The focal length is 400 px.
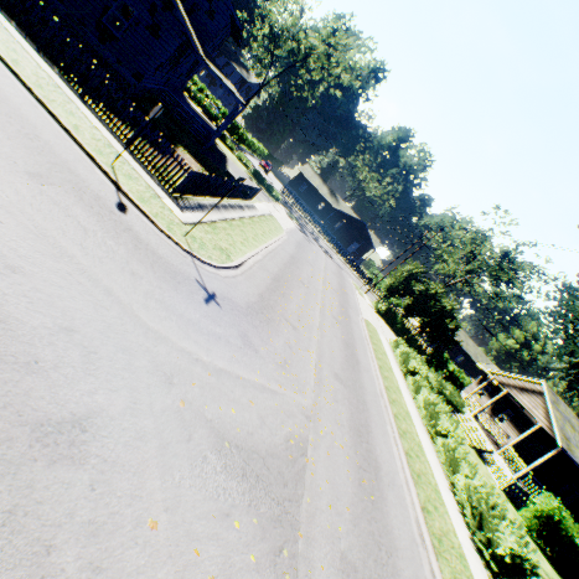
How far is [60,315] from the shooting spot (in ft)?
18.7

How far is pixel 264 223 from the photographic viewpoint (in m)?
26.2

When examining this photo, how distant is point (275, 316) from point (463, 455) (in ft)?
35.7

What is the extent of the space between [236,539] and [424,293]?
4215 cm

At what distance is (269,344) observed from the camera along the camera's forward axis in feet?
38.9

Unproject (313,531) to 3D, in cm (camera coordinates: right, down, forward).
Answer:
(38, 420, 732)

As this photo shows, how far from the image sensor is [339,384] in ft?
48.0

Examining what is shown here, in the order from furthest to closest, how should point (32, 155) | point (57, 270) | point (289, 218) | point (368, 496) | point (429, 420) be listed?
point (289, 218) > point (429, 420) > point (368, 496) > point (32, 155) > point (57, 270)

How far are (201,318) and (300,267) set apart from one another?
55.7ft

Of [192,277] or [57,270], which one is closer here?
[57,270]

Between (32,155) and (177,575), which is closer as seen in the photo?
(177,575)

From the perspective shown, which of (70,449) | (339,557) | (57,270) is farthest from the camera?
(339,557)

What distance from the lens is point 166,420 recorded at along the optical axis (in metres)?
6.10

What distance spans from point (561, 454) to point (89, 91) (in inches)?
1486

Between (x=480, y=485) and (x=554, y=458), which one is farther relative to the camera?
(x=554, y=458)

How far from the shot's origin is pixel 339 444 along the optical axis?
10.9 metres

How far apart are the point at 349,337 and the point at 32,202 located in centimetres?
1766

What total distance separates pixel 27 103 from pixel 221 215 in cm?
916

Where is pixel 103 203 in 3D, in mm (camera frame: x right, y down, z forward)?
(-4605, -2125, 9371)

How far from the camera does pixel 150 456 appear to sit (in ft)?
17.7

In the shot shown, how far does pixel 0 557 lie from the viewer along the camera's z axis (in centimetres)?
336

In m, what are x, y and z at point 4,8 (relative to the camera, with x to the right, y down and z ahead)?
(-10.99, -10.84, 13.83)

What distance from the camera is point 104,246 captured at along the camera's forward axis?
8054 millimetres
